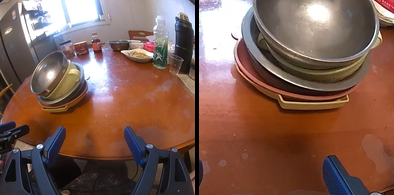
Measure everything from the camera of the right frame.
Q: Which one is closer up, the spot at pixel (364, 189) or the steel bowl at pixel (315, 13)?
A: In the comparison between the spot at pixel (364, 189) and the steel bowl at pixel (315, 13), the closer to the camera is the spot at pixel (364, 189).
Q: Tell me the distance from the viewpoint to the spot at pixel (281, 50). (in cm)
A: The depth of the spot at pixel (281, 50) is 15 centimetres.
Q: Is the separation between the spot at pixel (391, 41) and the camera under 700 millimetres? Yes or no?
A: Yes
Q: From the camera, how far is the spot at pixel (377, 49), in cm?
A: The spot at pixel (377, 49) is at a depth of 37 centimetres.
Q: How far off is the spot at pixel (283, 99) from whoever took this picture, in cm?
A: The z-distance from the camera to the spot at pixel (283, 99) is 18 centimetres.
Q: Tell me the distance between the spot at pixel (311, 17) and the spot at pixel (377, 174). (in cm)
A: Straight-line distance, the spot at pixel (311, 17) to the spot at pixel (377, 174): 17 centimetres.
